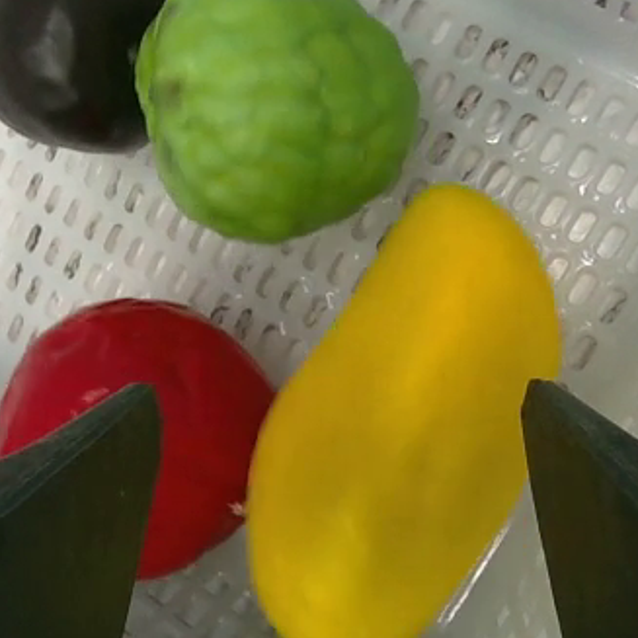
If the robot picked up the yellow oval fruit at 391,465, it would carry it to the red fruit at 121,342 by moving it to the left in the frame.
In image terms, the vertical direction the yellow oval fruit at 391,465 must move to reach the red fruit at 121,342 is up.
